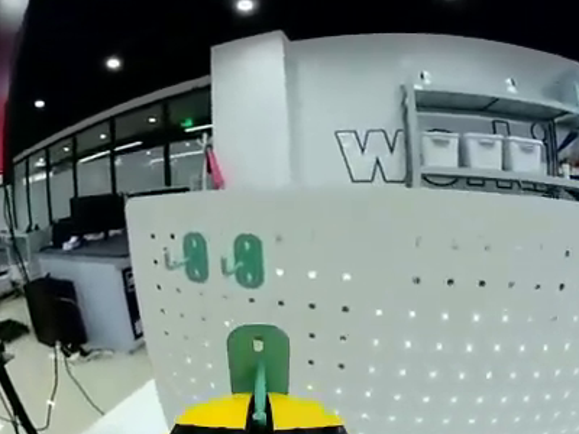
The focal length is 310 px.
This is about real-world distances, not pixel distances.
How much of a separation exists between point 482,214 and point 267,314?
7.26 inches

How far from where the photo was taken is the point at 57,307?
5.750 feet

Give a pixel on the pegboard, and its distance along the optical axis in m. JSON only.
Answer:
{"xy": [443, 358], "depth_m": 0.198}

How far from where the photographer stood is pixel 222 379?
26.6cm

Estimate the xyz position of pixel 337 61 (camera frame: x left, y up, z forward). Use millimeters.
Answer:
(-468, 1437, 2540)

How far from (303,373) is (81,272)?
226.6cm

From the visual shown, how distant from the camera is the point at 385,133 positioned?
2477 mm

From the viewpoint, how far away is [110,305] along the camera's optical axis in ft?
6.046

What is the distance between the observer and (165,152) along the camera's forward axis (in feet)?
11.701

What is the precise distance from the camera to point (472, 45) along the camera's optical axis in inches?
84.31

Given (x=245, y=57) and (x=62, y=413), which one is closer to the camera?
(x=62, y=413)

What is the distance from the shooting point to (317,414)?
0.083 metres

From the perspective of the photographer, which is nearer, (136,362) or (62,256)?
(136,362)

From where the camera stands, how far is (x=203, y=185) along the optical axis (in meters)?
2.552

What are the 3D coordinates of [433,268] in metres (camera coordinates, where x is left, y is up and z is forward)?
(-0.102, -0.034, 0.197)

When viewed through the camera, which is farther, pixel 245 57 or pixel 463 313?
pixel 245 57

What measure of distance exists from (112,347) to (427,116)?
312.9 centimetres

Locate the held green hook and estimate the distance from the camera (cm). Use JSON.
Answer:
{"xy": [258, 355], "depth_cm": 11.4}

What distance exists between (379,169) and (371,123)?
409 mm
